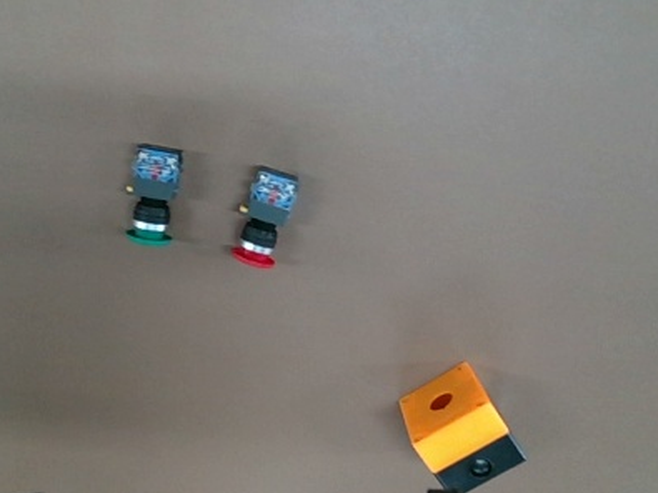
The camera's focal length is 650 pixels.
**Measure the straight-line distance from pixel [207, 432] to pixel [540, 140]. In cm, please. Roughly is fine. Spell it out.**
Thirty-nine centimetres.

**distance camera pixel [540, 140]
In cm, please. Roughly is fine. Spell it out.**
Fifty-three centimetres.

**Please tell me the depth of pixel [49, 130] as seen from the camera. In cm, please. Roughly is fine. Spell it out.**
Fifty-one centimetres.

